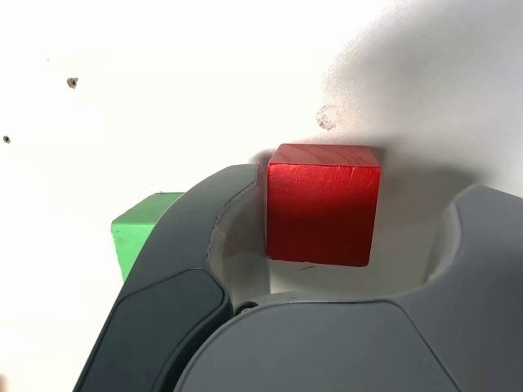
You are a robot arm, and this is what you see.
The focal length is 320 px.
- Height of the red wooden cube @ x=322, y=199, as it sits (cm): 4.0
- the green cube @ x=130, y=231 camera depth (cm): 13.6
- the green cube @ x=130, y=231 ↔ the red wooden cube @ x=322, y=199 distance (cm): 8.2
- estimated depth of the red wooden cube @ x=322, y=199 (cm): 11.7
